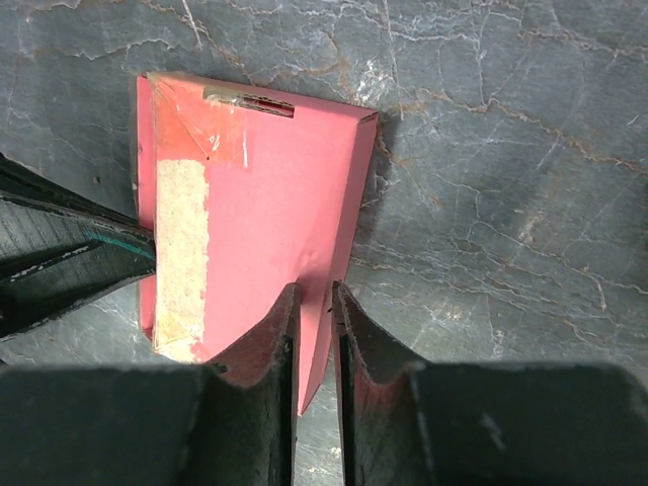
distance camera to the torn pale tape strip (centimetres):
16
Euclidean distance to the box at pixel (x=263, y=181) from fingertips (centimetres):
5
sideways offset of the torn pale tape strip from fingertips (centimetres):
left 5
